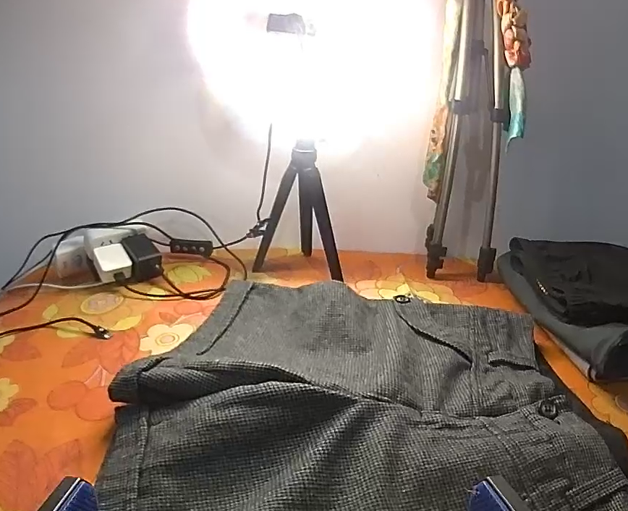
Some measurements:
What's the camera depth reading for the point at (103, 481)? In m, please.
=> 0.258
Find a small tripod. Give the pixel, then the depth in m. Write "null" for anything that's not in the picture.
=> (306, 195), 0.611 m
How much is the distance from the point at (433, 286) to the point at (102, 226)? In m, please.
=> 0.481
